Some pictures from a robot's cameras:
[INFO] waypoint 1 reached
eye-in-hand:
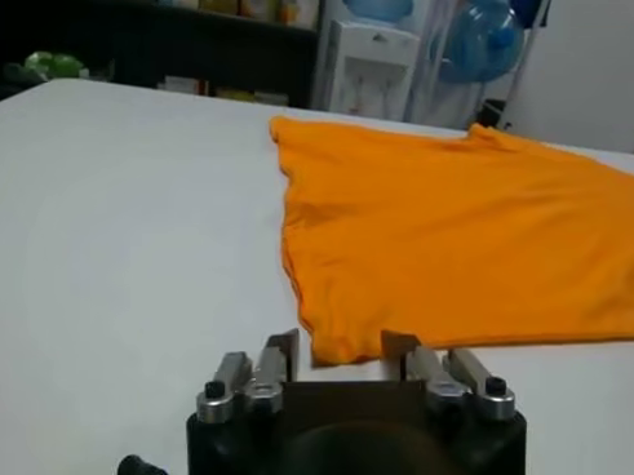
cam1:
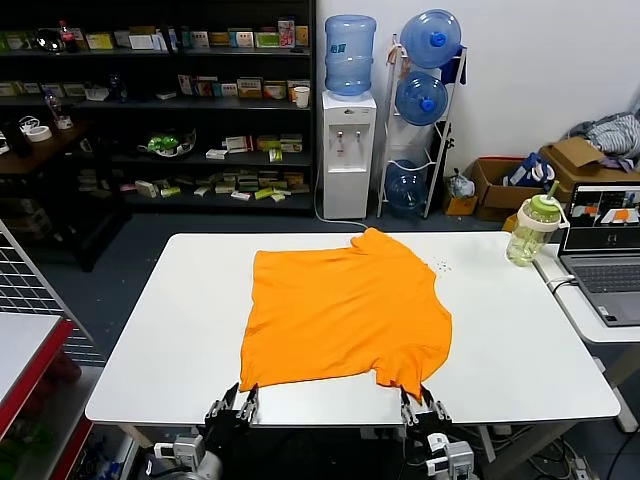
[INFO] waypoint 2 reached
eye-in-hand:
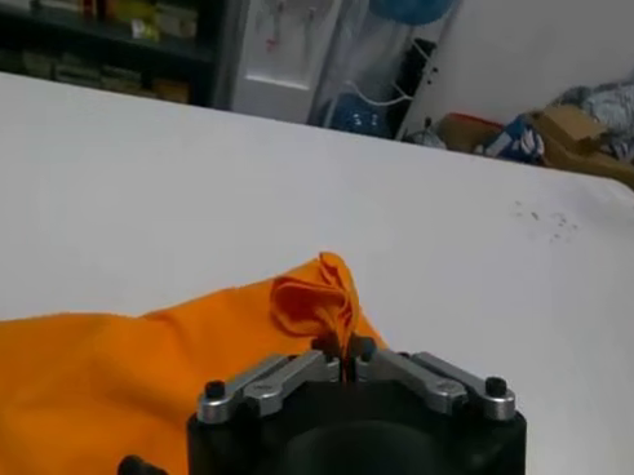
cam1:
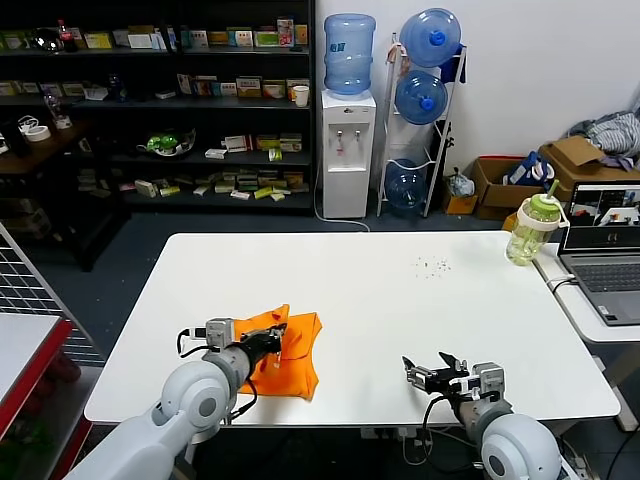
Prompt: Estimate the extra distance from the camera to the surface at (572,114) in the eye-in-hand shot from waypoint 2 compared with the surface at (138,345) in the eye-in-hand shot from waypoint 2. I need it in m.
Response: Depth difference is 1.8 m.

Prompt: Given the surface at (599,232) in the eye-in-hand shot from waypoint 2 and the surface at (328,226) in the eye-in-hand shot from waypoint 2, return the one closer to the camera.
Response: Closer: the surface at (328,226) in the eye-in-hand shot from waypoint 2

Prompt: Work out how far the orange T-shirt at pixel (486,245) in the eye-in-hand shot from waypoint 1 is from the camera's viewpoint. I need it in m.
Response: Around 0.4 m.

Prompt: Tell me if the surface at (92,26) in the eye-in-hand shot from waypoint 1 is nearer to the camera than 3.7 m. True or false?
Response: true

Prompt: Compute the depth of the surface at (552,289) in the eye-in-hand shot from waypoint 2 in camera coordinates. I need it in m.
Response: The surface at (552,289) in the eye-in-hand shot from waypoint 2 sits about 0.5 m away.

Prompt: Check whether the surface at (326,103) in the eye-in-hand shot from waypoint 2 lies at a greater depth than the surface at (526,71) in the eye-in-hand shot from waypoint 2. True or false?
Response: false

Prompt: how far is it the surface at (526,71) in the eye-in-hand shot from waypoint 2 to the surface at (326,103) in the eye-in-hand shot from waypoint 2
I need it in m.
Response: The distance is about 1.1 m.

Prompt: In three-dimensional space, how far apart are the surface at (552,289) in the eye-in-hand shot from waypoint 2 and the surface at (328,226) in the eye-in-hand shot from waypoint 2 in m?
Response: They're about 0.3 m apart.

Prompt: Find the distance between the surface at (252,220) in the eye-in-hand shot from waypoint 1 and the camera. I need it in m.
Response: Estimated at 0.3 m.

